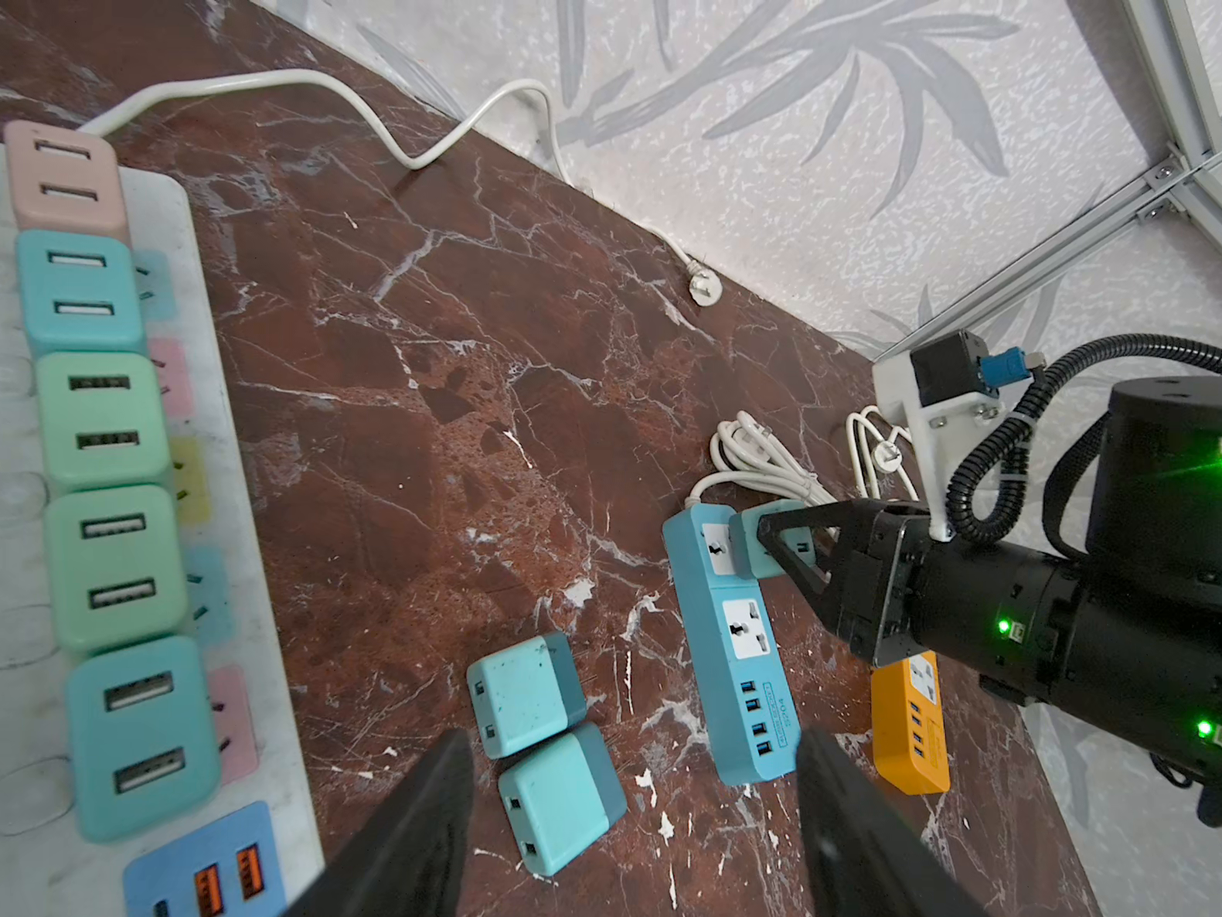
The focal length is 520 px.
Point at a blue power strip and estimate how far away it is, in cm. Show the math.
Position in the image: (723, 683)
Opposite edges: (691, 651), (771, 633)
Span in the image = sqrt((771 - 691)**2 + (651 - 633)**2) = 82 px
Real span ~ 5.4 cm
Distance from the camera = focal length * real span / span in the image = 520 * 5.4 / 82 = 34.2 cm
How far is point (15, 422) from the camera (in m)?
0.169
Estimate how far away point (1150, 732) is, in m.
0.180
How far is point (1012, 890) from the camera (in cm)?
43.4
